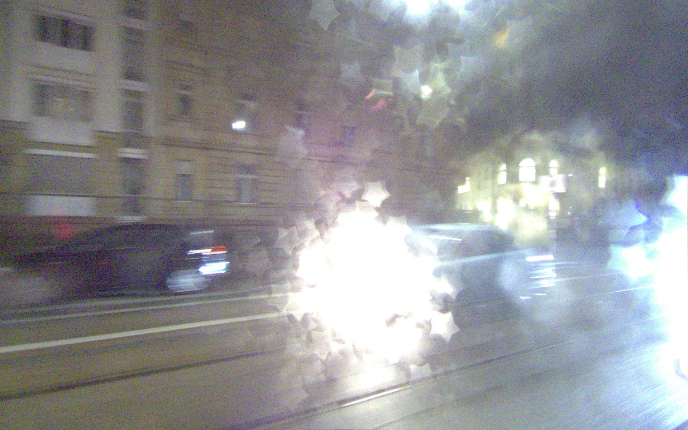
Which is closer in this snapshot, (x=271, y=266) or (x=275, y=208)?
(x=271, y=266)

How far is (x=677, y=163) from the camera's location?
23.0 meters

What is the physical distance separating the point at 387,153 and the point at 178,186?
12.6 meters

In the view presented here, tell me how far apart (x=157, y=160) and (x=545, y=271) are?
16.5 metres

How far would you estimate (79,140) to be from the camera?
15135mm

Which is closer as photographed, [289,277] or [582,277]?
[289,277]

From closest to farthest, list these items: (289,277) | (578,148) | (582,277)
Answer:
1. (289,277)
2. (582,277)
3. (578,148)

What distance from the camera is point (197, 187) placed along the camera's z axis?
57.3 ft

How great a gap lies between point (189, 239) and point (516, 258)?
642 cm

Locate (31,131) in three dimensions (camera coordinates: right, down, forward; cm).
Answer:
(-1293, -339, 1447)

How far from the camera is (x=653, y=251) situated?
2012 cm

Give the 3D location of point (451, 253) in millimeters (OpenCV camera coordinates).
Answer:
(1598, 526, 5371)

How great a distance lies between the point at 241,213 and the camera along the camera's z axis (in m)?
18.5

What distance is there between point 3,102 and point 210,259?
13.2 metres

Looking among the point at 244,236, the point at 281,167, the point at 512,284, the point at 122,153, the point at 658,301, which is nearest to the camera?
the point at 512,284

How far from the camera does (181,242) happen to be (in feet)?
24.2

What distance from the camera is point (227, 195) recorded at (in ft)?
59.0

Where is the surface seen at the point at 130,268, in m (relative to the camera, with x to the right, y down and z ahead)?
(-4.21, 0.96, 6.89)

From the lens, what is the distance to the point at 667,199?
43.4m

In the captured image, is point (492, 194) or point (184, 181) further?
point (492, 194)

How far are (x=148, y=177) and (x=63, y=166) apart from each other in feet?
10.2

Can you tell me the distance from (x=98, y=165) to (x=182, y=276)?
11.5 metres

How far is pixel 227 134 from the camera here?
59.1ft
